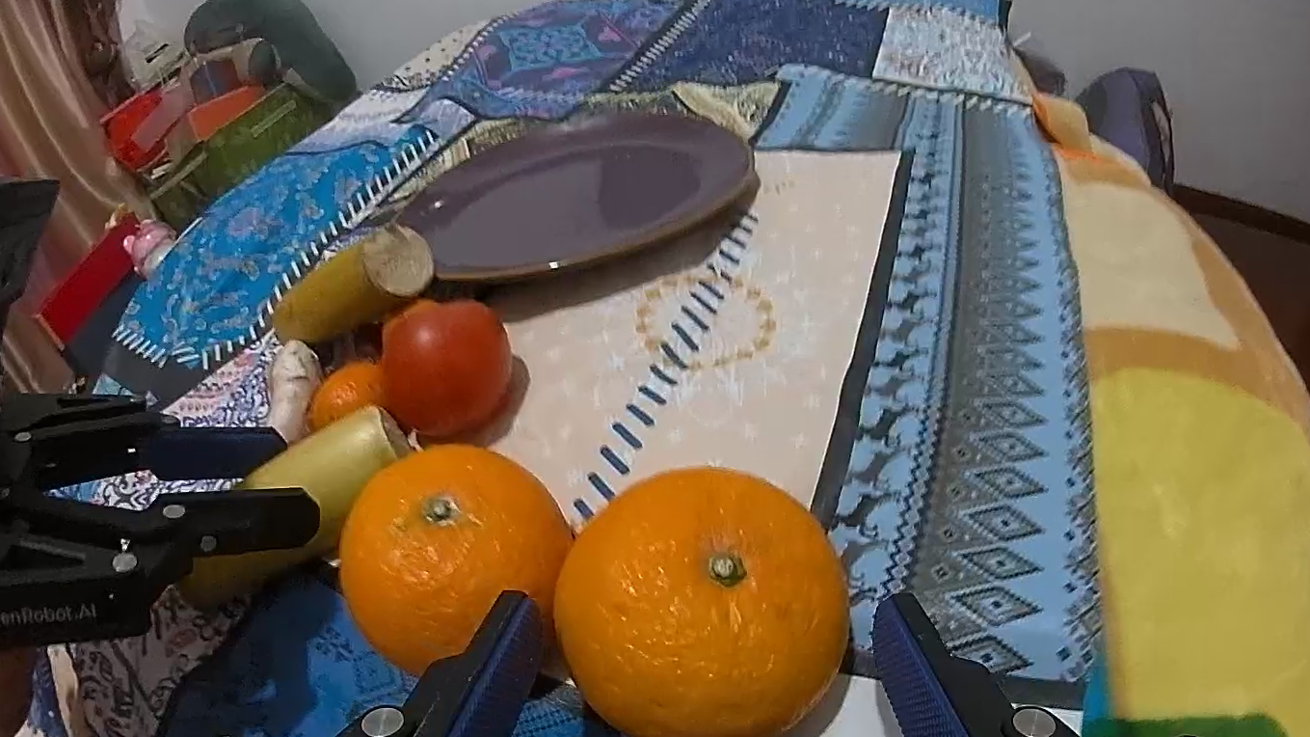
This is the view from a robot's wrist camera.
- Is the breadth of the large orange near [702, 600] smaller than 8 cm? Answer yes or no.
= yes
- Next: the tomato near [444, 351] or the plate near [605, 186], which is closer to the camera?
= tomato
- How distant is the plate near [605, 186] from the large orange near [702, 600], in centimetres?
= 26.0
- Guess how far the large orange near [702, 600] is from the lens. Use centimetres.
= 10.3
